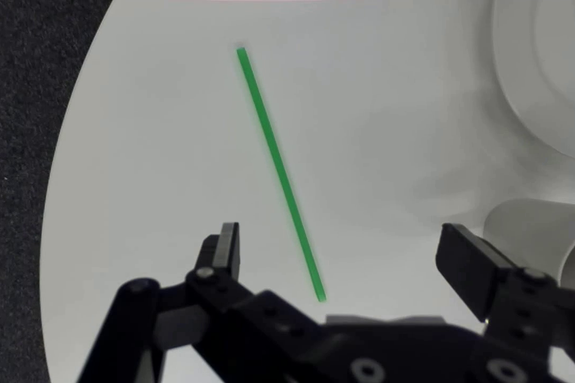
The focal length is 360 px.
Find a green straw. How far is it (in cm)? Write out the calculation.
Location: (243, 56)
Opposite edges: (240, 48), (323, 301)
Size in the image = √((323 - 240)² + (301 - 48)²) = 266 px
True size ≈ 25.3 cm
Depth = focal length × true size / size in the image = 360 × 25.3 / 266 = 34.2 cm
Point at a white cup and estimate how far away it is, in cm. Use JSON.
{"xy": [550, 235], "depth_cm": 26.4}
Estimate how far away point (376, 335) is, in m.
0.08
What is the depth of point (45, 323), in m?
0.37
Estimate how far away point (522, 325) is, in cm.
8.7
